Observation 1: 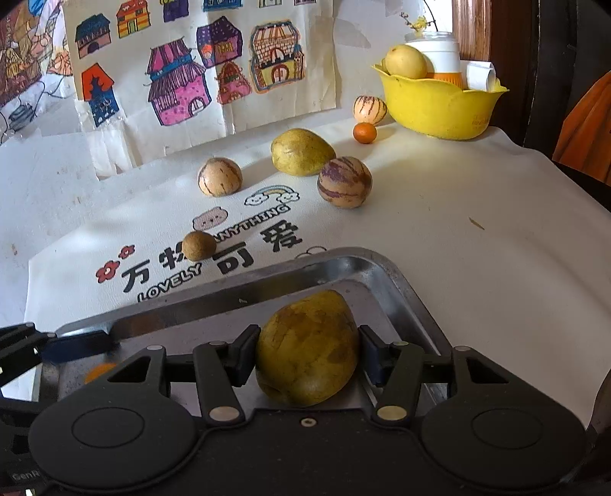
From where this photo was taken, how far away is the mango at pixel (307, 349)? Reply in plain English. About 10.7 cm from the camera.
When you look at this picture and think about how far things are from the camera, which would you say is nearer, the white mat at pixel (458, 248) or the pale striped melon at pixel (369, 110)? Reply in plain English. The white mat is in front.
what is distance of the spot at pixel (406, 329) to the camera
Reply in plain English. 17.2 cm.
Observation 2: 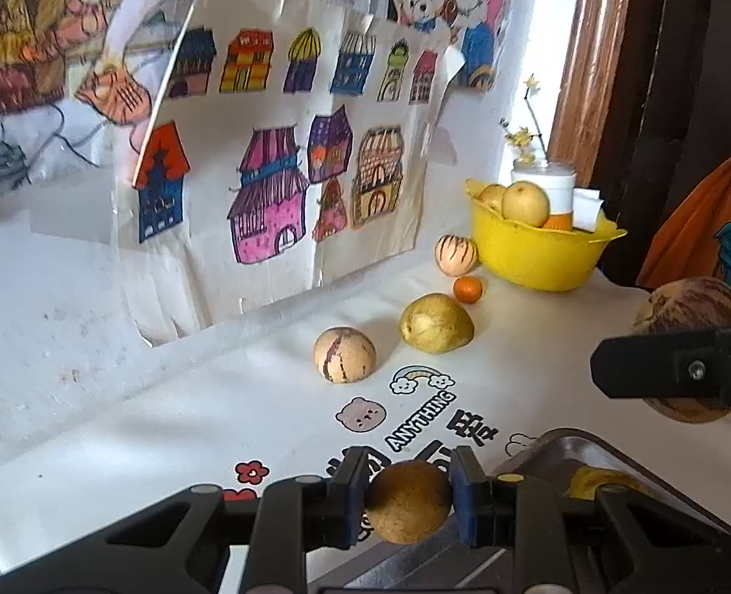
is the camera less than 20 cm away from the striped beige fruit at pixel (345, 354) No.
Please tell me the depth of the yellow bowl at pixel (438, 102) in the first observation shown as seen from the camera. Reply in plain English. 30.0 cm from the camera.
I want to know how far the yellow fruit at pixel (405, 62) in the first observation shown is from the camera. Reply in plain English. 27.7 cm from the camera.
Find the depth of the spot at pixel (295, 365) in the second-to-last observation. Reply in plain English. Approximately 10.6 cm.
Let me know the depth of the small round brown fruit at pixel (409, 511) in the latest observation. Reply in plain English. Somewhere near 12.6 cm.
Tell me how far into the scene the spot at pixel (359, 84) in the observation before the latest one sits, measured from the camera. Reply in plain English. It's about 41.1 cm away.
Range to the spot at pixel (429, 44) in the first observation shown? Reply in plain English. About 27.5 cm from the camera.
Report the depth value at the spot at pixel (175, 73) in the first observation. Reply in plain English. 26.8 cm from the camera.
